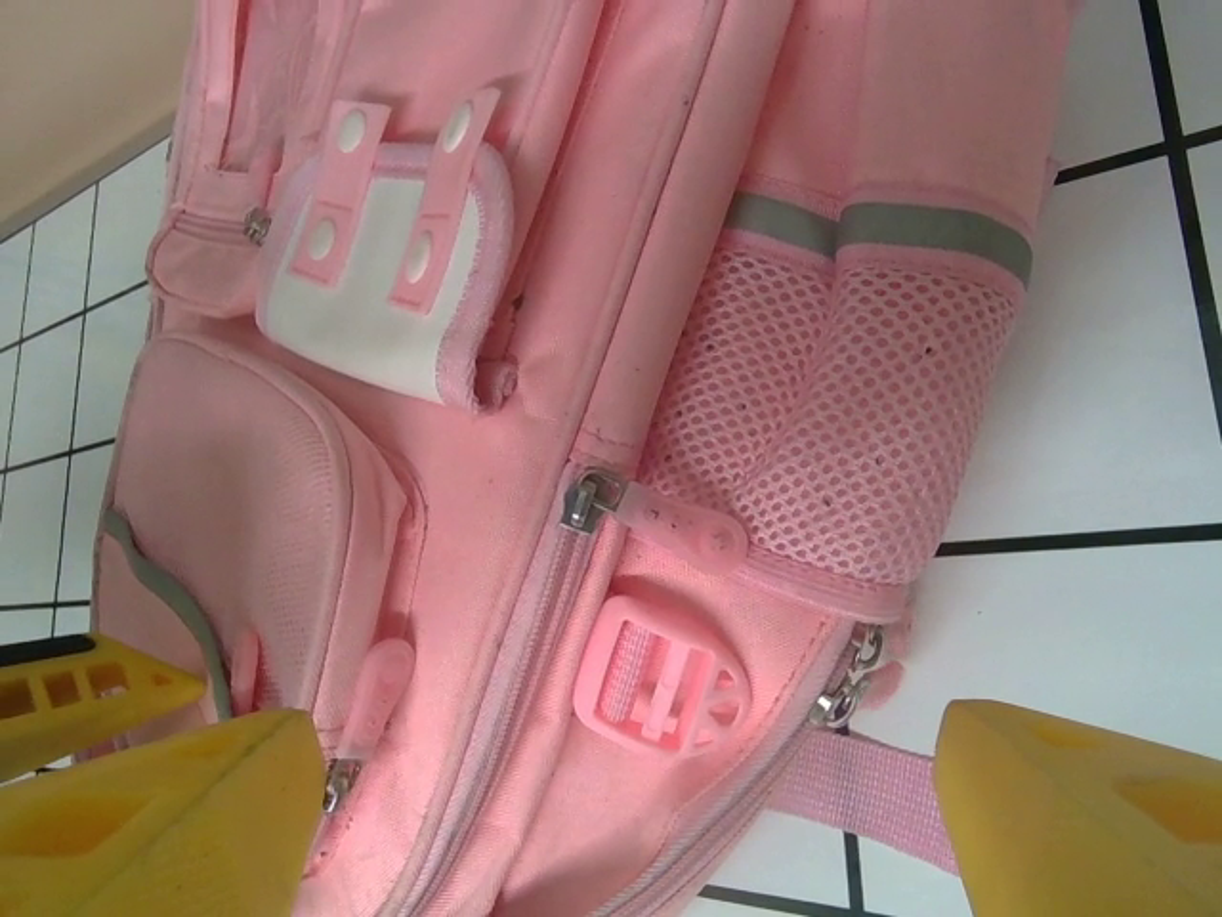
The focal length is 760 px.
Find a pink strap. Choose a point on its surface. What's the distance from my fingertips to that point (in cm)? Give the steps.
Where the fingertips would meet: pixel (627, 745), depth ~ 9.3 cm
Pink strap: pixel (860, 784), depth ~ 21.3 cm
Ahead = object depth - fingertip depth = 21.3 - 9.3 = 12.0 cm
Right of the fingertips ~ 6.9 cm
Down from the fingertips ~ 5.6 cm
Straight-line distance = sqrt(ahead**2 + right**2 + down**2) = sqrt(12.0**2 + 6.9**2 + 5.6**2) = 14.9 cm
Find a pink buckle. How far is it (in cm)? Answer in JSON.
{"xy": [661, 679], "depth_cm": 17.8}
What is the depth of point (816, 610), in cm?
16.5
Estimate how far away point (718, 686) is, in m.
0.175
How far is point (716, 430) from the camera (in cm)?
16.8
